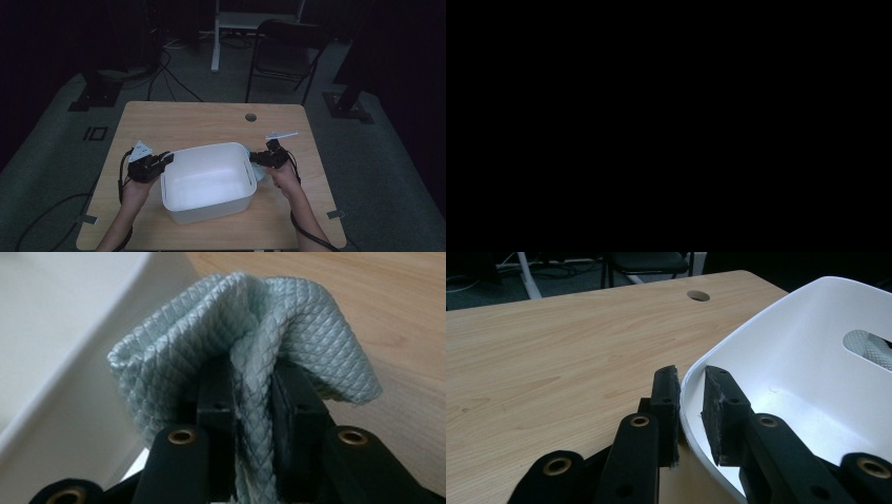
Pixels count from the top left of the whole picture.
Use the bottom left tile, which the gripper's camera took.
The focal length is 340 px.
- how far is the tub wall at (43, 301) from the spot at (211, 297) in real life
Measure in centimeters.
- 23.8 centimeters
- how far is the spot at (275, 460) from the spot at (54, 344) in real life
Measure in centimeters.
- 27.9 centimeters
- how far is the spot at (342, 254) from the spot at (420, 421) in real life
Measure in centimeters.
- 14.3 centimeters
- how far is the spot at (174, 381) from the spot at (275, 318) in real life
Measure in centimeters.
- 3.5 centimeters
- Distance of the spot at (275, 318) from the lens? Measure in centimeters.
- 9.9 centimeters
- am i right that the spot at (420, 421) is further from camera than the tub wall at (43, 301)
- Nope
